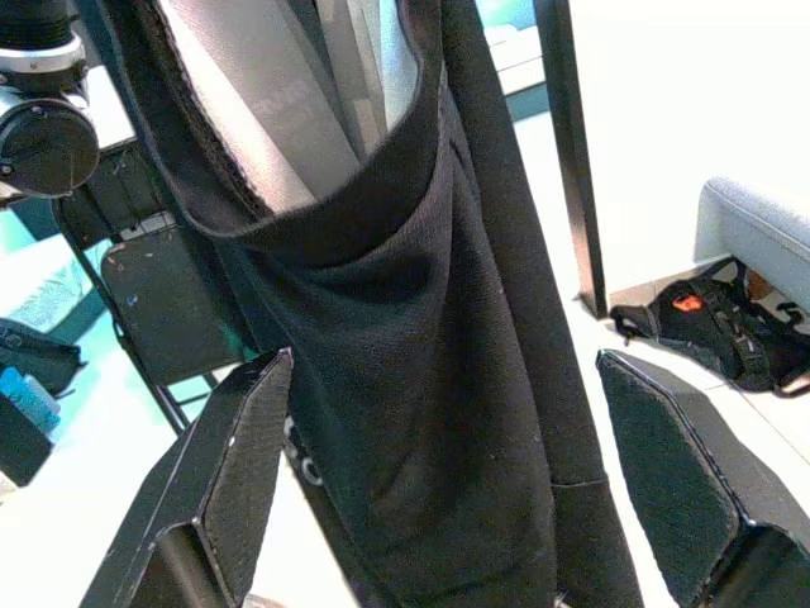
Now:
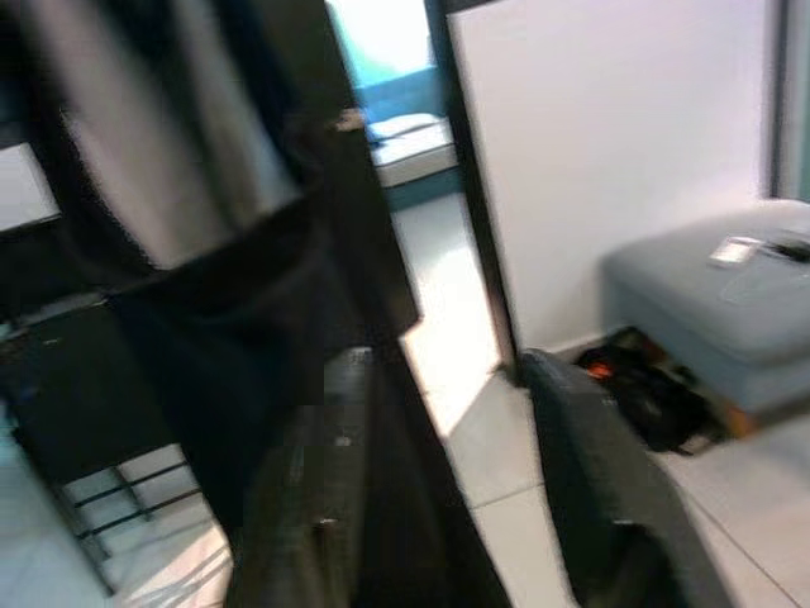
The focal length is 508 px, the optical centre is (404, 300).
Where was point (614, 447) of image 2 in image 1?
on the gripper
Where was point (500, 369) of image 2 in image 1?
[579, 298]
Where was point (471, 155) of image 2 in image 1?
[564, 64]
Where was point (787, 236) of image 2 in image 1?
out of view
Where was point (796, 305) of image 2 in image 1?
out of view
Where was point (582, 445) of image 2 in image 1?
on the gripper
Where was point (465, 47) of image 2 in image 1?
out of view
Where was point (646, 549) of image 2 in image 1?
on the gripper
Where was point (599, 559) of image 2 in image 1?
on the gripper
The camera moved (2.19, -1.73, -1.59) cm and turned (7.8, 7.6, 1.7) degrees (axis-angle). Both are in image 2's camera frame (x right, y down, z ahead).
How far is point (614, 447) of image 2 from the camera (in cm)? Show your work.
Match in image 1: it moves with the camera, so can't triangulate
Depth by eye ~ 7.5 cm
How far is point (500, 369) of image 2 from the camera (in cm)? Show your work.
Match in image 1: (579, 298)
Lens distortion: small
Without the rotation = (579, 298) rotated by (-7.8, -7.6, -1.7) degrees = (508, 362)
Parallax in x = 508 - 500 = 8 px, too small to triangulate
Depth by eye ~ 146.9 cm
